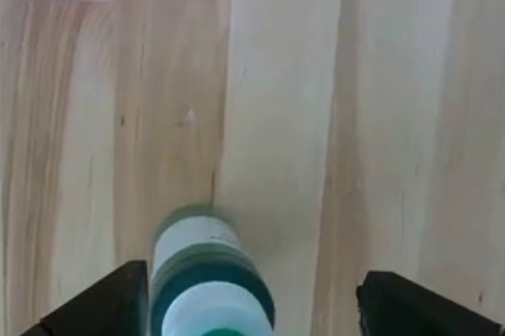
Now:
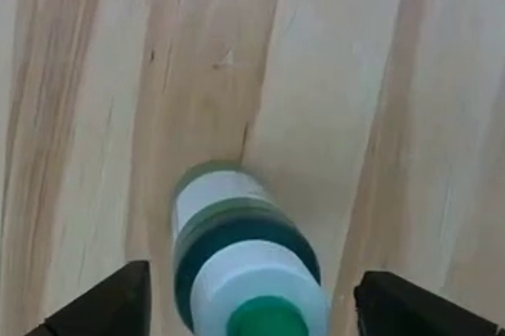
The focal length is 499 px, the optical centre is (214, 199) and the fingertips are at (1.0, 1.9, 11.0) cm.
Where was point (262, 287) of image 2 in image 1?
[219, 321]
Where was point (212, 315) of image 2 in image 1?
out of view
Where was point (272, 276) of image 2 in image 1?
[227, 312]
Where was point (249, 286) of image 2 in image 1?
[209, 320]
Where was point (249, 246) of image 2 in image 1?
[209, 286]
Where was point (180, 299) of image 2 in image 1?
[154, 329]
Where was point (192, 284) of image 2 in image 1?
[164, 317]
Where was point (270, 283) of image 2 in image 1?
[226, 317]
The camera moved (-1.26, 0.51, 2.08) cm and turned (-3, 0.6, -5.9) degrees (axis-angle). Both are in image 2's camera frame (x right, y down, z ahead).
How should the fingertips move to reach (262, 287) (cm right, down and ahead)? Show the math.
In image 1: (219, 321)
Lens distortion: small
Without the rotation = (219, 321) rotated by (3, -0.6, 5.9) degrees = (203, 293)
Shift in x = 203 - 262 = -59 px
Pixels from centre = 203 - 214 = -11 px
Depth = (focal length * move right - pixels from centre * move ahead) / shift = (499 * (-1.26) - (-11) * 2.08) / (-59) = (-628.74 - (-22.88)) / (-59) = -605.86 / (-59) = 10.3 cm
Right of the camera = (x - centre x) * depth / focal length = (262 - 214) * 10.3 / 499 = 1.0 cm
Down from the camera = (y - centre y) * depth / focal length = (287 - 199) * 10.3 / 499 = 1.8 cm
From the fingertips = (right, down, depth) - fingertips = (1.0, 1.8, 10.3) - (1.0, 1.9, 11.0) = (0.0, -0.1, -0.7) cm
Is that point where the fingertips would close? yes
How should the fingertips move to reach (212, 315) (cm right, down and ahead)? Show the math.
In image 1: out of view, so can't triangulate
Estimated depth ~ 9.6 cm
Right of the camera = (x - centre x) * depth / focal length = (212 - 214) * 9.6 / 499 = 0.0 cm
Down from the camera = (y - centre y) * depth / focal length = (315 - 199) * 9.6 / 499 = 2.2 cm
From the fingertips = (right, down, depth) - fingertips = (0.0, 2.2, 9.6) - (1.0, 1.9, 11.0) = (-1.0, 0.3, -1.4) cm
Is that point where the fingertips would close? yes
